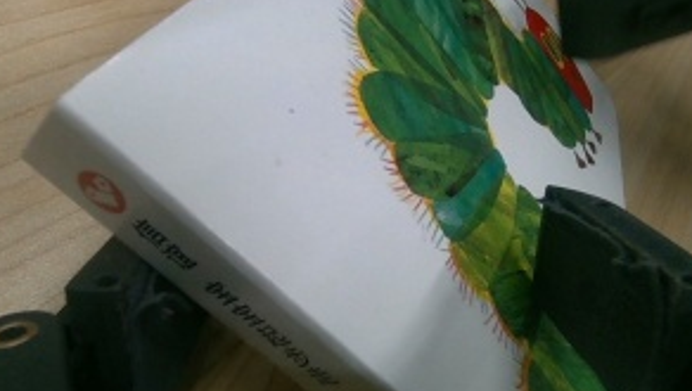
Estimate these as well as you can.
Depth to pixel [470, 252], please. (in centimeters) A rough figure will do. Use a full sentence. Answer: In this image, the depth of pixel [470, 252] is roughly 9 cm.
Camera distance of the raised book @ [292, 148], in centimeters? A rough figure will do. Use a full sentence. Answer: From where the picture was taken, the raised book @ [292, 148] is about 7 cm away.
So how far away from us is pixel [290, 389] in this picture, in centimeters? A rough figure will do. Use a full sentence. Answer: The z-distance from the camera to pixel [290, 389] is 10 cm.
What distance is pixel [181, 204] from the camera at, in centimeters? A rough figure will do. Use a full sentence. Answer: Pixel [181, 204] is at a depth of 6 cm.
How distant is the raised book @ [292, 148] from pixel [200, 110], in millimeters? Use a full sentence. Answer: The direct distance between pixel [200, 110] and the raised book @ [292, 148] works out to 14 mm.
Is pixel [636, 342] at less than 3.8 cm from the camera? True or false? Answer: False.
